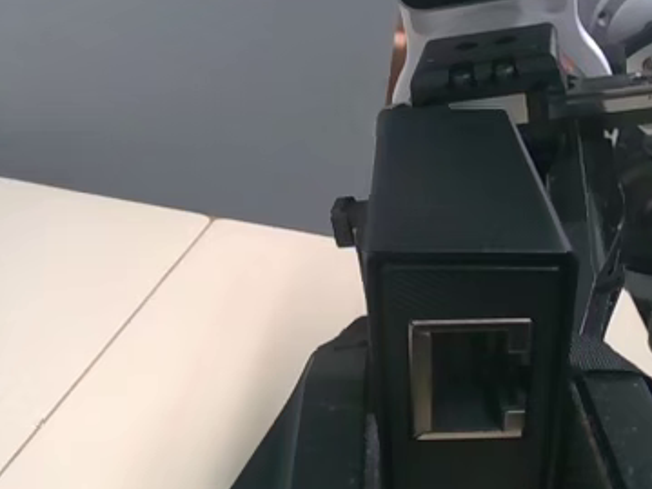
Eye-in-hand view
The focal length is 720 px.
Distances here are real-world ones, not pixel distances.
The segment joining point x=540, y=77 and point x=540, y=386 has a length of 10.5 centimetres.
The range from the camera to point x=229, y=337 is 50.4 centimetres.
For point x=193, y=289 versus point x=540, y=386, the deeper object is point x=193, y=289.
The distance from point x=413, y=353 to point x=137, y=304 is 48.9 centimetres.
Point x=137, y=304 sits 53.7 centimetres from the camera.
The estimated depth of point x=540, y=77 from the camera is 15.7 centimetres.
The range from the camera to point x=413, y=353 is 7.1 centimetres.
